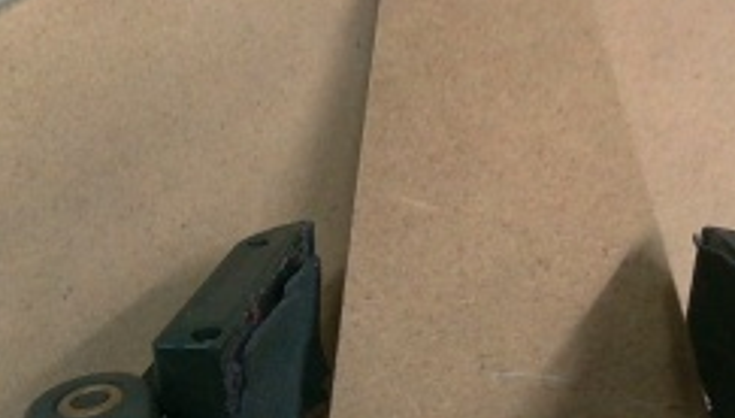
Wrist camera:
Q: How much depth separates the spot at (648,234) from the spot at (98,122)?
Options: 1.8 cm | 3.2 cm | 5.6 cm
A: 3.2 cm
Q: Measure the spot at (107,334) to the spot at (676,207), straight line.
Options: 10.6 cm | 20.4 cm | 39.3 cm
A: 10.6 cm
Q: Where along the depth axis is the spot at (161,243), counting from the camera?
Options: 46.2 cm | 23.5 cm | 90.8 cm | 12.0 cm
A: 12.0 cm
